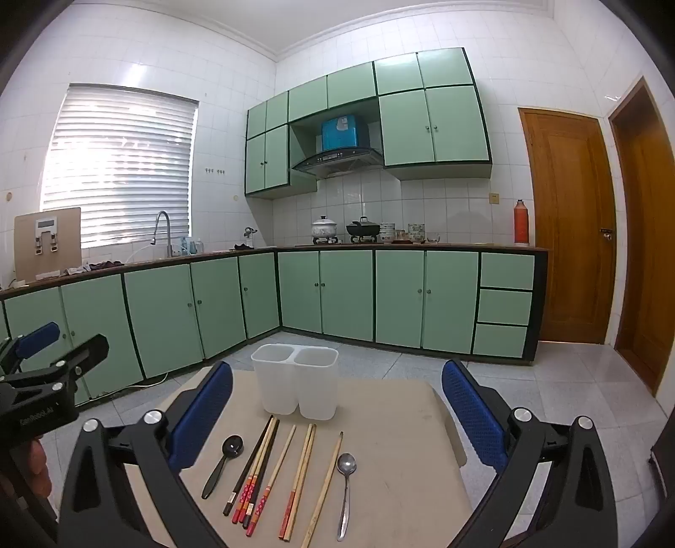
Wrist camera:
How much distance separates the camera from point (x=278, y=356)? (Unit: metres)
0.48
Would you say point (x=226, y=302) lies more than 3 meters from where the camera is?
no
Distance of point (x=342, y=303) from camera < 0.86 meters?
no
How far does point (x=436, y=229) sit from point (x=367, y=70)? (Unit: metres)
1.53
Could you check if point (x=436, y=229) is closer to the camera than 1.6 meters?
no
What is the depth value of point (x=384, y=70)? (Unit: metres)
1.54
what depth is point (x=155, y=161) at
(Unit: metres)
1.61
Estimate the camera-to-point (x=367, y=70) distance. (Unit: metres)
1.60
